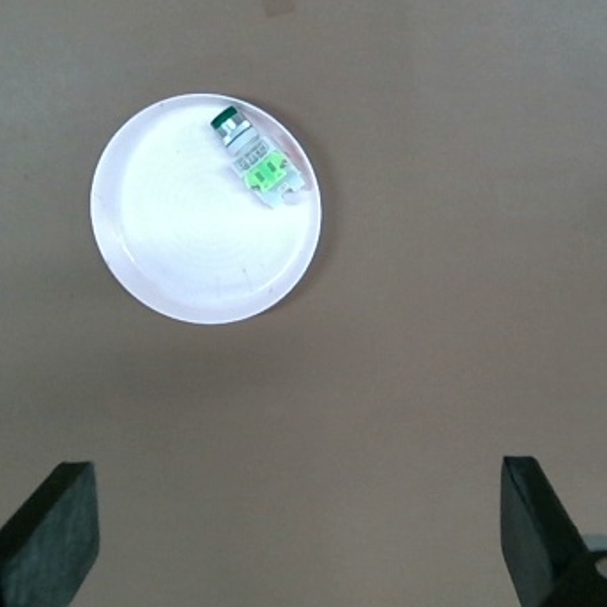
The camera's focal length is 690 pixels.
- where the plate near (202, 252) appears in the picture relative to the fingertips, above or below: Above.
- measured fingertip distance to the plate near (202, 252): 41.6 cm.
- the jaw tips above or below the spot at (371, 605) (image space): Above.
